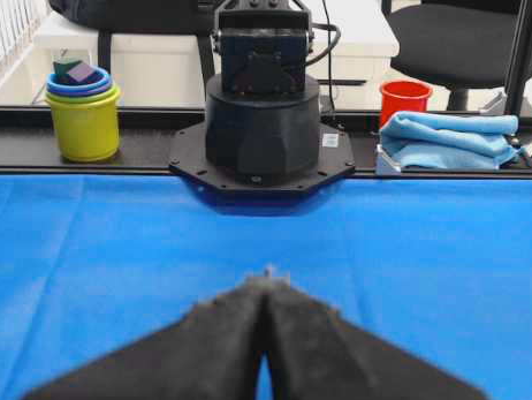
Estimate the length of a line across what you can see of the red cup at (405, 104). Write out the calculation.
Actual size ≈ 6.0 cm
Edge pixels: (381, 104), (427, 104)
Apparent size = 427 - 381 = 46 px
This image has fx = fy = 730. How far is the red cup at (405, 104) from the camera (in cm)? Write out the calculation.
Distance = focal length * actual size / apparent size = 730 * 6.0 / 46 = 95.2 cm
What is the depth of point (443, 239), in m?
0.739
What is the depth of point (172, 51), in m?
1.873
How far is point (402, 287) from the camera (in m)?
0.664
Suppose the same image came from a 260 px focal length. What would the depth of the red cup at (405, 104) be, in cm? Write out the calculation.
Distance = focal length * actual size / apparent size = 260 * 6.0 / 46 = 33.9 cm
